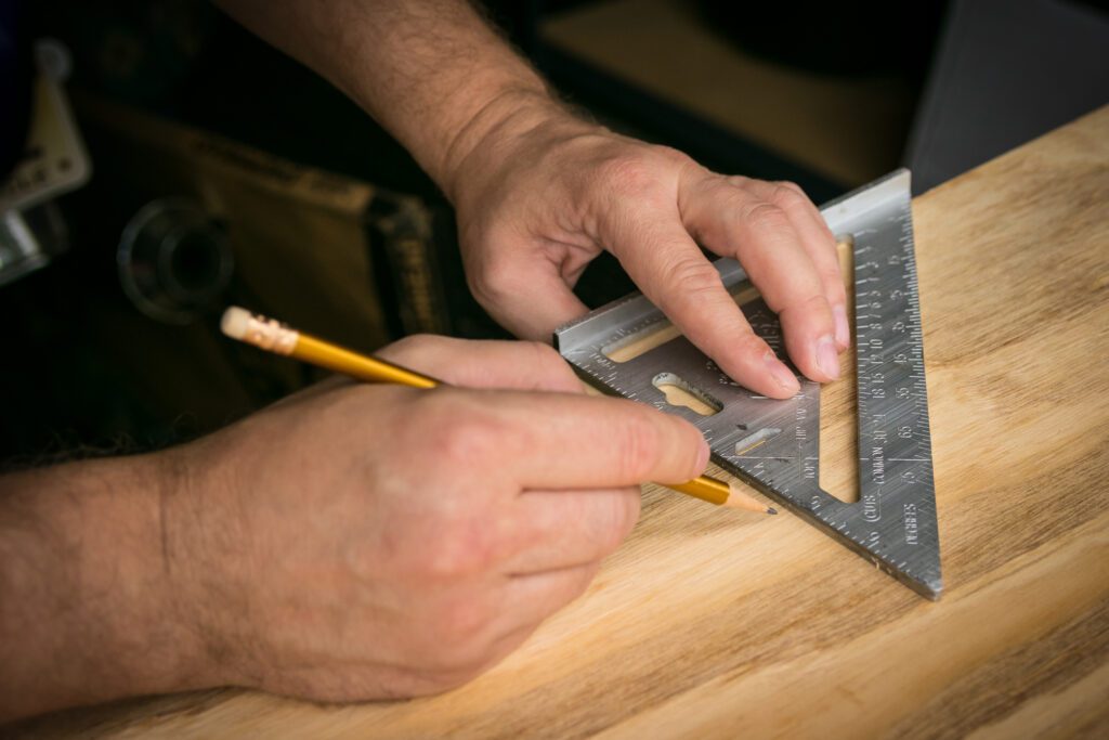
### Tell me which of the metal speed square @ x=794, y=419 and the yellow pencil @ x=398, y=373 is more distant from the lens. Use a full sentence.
Of the pair the metal speed square @ x=794, y=419 and the yellow pencil @ x=398, y=373, the one farther out is the metal speed square.

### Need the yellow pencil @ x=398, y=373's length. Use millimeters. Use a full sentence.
The physical length of the yellow pencil @ x=398, y=373 comes to roughly 182 mm.

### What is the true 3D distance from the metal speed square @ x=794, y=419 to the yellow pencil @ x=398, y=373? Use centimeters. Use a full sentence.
Taking depth into account, the metal speed square @ x=794, y=419 and the yellow pencil @ x=398, y=373 are 16.0 cm apart.

